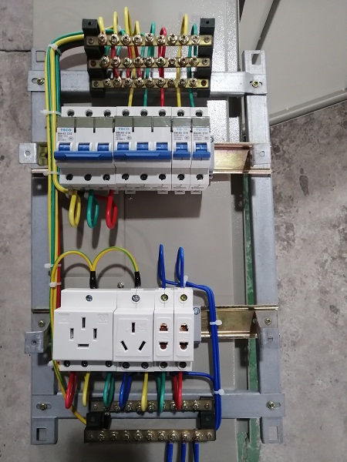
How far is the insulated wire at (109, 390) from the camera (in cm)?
36.0
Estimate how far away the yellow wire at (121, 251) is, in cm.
35.7
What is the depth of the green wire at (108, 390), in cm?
36.0
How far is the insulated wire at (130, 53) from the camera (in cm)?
37.9
